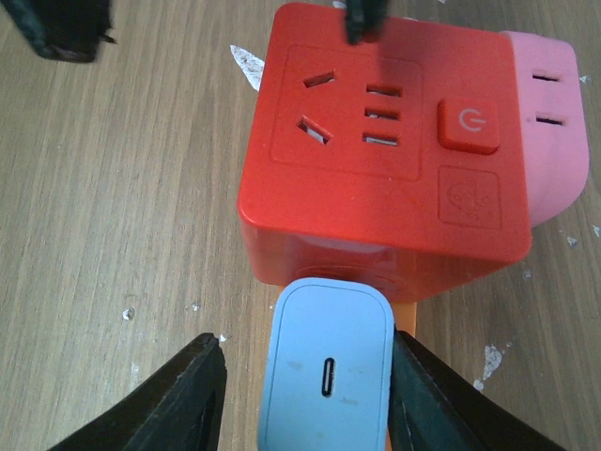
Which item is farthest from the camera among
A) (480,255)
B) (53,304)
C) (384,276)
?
(53,304)

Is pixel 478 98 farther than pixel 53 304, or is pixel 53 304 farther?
pixel 53 304

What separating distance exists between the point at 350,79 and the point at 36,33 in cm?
6.3

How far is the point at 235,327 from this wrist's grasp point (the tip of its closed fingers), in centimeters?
6.4

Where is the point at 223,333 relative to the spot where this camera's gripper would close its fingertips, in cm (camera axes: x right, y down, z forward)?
(-3.3, 1.1, 5.6)

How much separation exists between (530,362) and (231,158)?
159 mm

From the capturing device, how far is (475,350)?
0.15 m

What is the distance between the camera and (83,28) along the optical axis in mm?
78

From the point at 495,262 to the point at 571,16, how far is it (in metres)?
0.22

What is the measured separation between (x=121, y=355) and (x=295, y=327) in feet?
0.34

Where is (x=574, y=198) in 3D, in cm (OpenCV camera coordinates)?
(6.3, -0.6, 8.4)

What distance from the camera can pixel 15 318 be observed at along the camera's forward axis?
5.92 inches

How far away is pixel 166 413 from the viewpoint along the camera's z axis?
0.06m

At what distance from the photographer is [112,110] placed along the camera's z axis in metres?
0.18

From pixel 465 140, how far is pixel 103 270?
0.490 feet

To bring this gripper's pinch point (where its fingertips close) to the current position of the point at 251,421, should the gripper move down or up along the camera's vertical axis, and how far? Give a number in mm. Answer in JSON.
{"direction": "down", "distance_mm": 43}

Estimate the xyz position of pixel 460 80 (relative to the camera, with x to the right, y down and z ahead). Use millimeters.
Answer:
(36, -33, 83)

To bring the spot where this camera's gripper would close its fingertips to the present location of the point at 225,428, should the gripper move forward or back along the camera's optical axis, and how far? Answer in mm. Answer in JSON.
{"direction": "forward", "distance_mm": 46}

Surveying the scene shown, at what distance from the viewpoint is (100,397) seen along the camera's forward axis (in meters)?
0.14

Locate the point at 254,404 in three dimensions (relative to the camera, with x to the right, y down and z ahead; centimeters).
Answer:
(-1.9, 7.0, 14.5)

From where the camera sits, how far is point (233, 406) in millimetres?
144

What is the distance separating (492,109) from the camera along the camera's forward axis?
0.08 meters

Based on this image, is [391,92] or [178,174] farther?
[178,174]

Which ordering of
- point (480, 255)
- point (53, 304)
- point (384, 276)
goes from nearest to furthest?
1. point (480, 255)
2. point (384, 276)
3. point (53, 304)

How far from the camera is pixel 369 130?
7.8 cm

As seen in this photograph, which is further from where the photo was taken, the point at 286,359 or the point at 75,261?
the point at 75,261

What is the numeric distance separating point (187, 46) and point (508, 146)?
174 millimetres
